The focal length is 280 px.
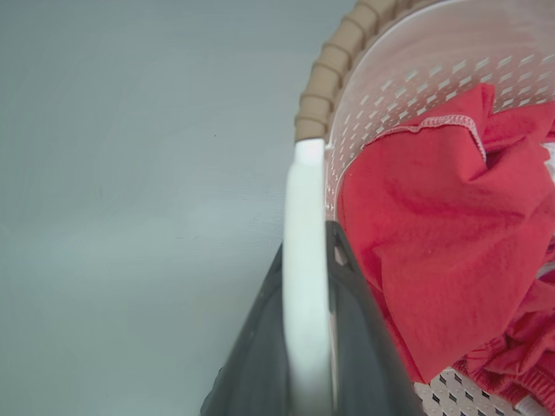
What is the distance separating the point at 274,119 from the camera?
365 millimetres

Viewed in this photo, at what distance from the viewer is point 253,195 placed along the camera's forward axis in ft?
1.191

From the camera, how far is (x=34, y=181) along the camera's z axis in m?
0.362

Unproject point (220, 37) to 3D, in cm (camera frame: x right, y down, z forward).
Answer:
(-6.9, -21.1, 36.4)

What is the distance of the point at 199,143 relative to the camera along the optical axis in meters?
0.363

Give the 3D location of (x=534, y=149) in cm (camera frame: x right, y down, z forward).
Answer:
(13.4, -3.1, 13.1)

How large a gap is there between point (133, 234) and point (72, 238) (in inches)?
2.79

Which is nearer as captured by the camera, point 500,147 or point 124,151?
point 500,147

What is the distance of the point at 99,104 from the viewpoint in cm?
36.4

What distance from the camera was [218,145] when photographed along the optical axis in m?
0.363

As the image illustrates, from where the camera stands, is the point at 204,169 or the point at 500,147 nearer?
the point at 500,147

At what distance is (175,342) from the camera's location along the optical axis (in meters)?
0.335

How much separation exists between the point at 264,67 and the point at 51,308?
38.6cm

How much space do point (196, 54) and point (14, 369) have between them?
41.5cm

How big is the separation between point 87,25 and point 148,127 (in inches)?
5.71

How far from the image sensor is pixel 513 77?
15.5 cm

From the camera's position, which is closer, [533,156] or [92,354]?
[533,156]

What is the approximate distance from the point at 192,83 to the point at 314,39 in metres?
0.163

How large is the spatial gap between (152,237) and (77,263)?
9.3 cm

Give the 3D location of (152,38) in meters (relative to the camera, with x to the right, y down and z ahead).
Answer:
(-0.150, -0.206, 0.364)

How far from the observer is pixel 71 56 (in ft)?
1.195
